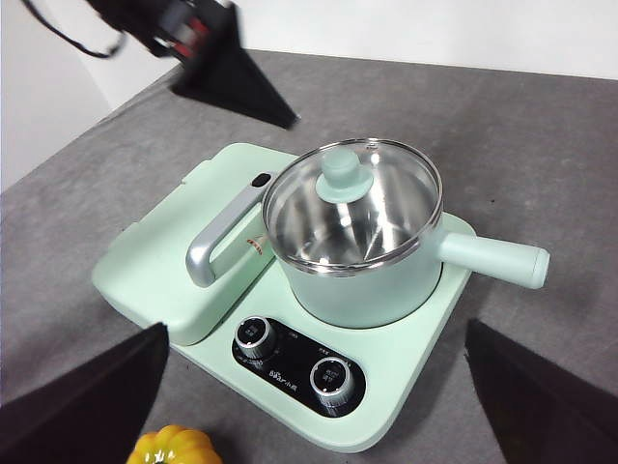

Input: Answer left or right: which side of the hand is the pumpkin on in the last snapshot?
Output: left
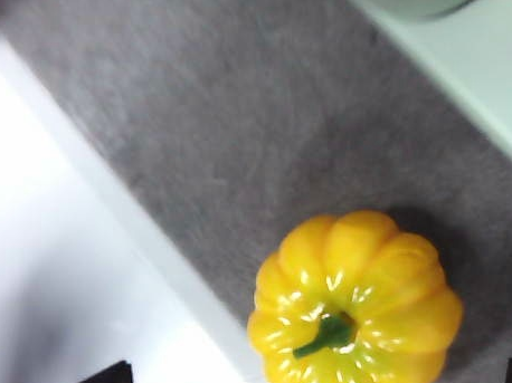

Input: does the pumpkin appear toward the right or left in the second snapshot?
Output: right
